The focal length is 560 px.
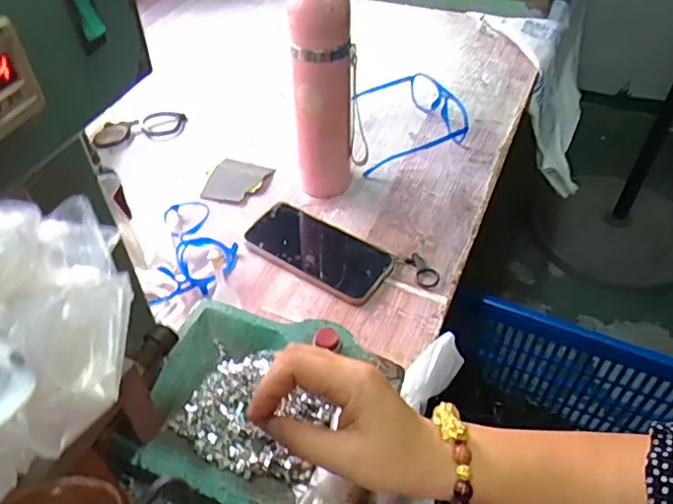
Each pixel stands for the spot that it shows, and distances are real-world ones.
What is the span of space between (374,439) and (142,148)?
58.3cm

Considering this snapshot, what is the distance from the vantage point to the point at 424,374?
0.517 meters

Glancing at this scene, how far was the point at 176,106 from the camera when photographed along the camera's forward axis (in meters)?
1.300

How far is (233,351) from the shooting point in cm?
47.1

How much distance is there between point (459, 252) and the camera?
0.623 m

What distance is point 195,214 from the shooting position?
2.156 ft

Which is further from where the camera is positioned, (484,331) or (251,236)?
(484,331)

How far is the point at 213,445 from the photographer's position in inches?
16.17

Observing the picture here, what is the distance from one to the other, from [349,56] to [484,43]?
0.481m

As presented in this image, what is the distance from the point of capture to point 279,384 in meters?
0.348

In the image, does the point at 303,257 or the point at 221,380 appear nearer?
the point at 221,380

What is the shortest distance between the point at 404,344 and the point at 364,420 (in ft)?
0.677

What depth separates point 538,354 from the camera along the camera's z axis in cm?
105.2

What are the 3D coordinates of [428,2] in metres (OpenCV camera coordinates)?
(0.173, -0.471, 1.071)

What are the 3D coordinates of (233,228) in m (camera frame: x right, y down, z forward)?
(-0.117, -0.026, 0.636)

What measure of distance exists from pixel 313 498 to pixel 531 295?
1300mm

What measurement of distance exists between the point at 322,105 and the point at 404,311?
0.234m

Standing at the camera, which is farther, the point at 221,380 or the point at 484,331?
the point at 484,331

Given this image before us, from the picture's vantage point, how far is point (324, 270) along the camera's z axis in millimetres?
600

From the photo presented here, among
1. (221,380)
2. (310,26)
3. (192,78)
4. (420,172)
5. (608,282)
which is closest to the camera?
(221,380)

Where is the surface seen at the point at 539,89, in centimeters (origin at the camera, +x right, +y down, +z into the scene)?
(31.6, -25.4, 88.8)

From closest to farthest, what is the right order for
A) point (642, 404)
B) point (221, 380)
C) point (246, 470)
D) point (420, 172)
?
1. point (246, 470)
2. point (221, 380)
3. point (420, 172)
4. point (642, 404)
